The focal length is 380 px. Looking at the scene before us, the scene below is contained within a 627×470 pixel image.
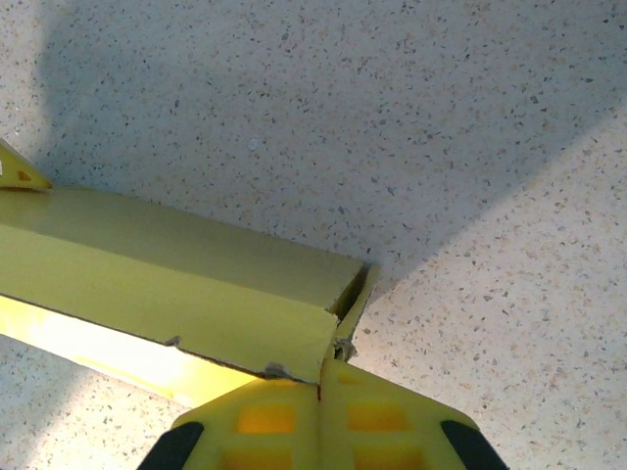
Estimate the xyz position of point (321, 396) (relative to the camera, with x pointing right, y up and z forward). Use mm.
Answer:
(1, -30, 72)

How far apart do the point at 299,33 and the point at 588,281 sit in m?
0.223

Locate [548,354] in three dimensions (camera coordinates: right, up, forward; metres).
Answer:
(0.128, -0.064, 0.208)

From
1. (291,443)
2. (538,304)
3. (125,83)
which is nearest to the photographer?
(291,443)

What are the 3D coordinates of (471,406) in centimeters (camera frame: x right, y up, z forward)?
(8.9, -9.5, 21.6)

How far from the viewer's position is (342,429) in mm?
63

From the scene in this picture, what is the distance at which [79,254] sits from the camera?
12.5 centimetres

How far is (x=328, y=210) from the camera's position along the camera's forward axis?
9.31 inches

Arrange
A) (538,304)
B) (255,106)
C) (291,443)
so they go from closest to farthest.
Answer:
(291,443)
(538,304)
(255,106)

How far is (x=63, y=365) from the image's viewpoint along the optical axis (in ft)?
0.913

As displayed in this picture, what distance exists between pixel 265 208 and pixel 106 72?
0.159 meters

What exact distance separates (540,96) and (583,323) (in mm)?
127

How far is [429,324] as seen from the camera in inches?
8.74

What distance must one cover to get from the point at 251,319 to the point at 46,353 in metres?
0.263

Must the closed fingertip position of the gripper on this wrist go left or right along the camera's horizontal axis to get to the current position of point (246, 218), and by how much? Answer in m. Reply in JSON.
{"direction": "left", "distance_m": 0.046}

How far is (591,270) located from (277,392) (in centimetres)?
20.3

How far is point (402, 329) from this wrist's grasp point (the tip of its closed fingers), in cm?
14.3

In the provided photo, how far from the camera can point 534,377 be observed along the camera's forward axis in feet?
0.686

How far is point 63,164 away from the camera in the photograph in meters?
0.281

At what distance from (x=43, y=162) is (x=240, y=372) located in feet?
0.945

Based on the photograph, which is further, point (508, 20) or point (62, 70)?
point (62, 70)

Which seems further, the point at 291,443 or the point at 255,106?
the point at 255,106

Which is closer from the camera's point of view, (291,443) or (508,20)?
(291,443)

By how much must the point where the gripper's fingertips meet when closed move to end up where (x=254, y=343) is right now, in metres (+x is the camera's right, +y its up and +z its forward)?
(-0.016, 0.009, 0.002)

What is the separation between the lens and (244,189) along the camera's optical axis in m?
0.249

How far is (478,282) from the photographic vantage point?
21.7 centimetres

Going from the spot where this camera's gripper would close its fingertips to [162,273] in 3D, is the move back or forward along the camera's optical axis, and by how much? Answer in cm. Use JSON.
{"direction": "forward", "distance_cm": 2.8}
